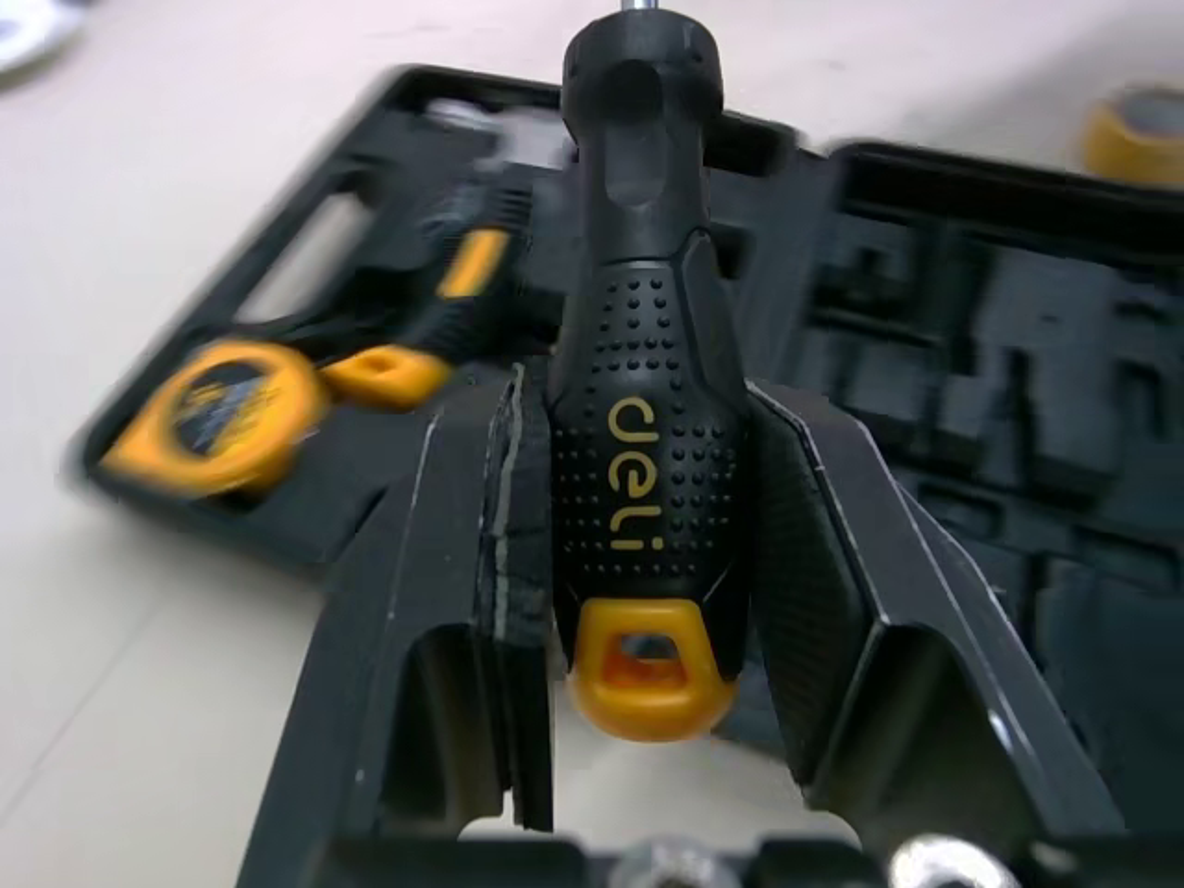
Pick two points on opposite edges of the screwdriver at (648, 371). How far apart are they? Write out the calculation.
True size ≈ 2.1 cm
Edge pixels: (552, 375), (741, 368)
Size in the image = sqrt((741 - 552)^2 + (375 - 368)^2) = 189 px
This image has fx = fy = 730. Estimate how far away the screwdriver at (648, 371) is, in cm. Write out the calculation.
Depth = focal length * true size / size in the image = 730 * 2.1 / 189 = 8.1 cm
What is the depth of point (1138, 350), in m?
0.215
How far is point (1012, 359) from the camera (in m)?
0.214
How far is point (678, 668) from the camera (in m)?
0.077
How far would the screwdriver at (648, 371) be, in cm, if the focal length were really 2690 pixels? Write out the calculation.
Depth = focal length * true size / size in the image = 2690 * 2.1 / 189 = 29.9 cm
